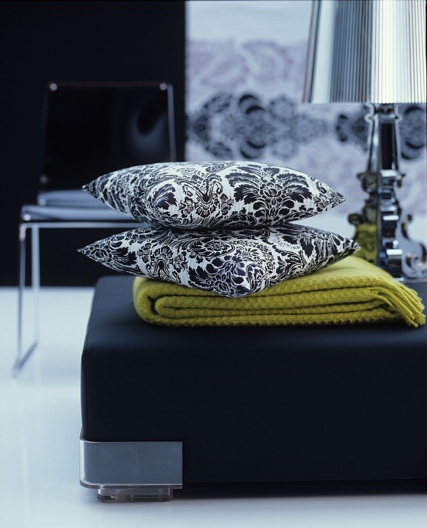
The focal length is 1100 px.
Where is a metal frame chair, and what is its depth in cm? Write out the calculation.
Position in the image: (63, 220)
Opposite edges: (12, 372), (164, 83)
Size in pixels = √((164 - 12)² + (372 - 83)²) = 327 px
Physical size ≈ 80.1 cm
Distance from the camera = focal length · physical size / size in pixels = 1100 · 80.1 / 327 = 269.4 cm
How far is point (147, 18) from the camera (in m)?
3.653
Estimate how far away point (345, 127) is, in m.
3.770
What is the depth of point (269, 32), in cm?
370.6
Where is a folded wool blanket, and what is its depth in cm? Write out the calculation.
Position in the image: (288, 301)
Opposite edges: (136, 307), (416, 294)
Size in pixels = √((416 - 136)² + (307 - 294)²) = 280 px
Physical size ≈ 49.3 cm
Distance from the camera = focal length · physical size / size in pixels = 1100 · 49.3 / 280 = 193.7 cm
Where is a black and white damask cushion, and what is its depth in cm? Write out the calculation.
Position in the image: (220, 256)
Opposite edges: (83, 254), (358, 247)
Size in pixels = √((358 - 83)² + (254 - 247)²) = 275 px
Physical size ≈ 48.2 cm
Distance from the camera = focal length · physical size / size in pixels = 1100 · 48.2 / 275 = 192.8 cm
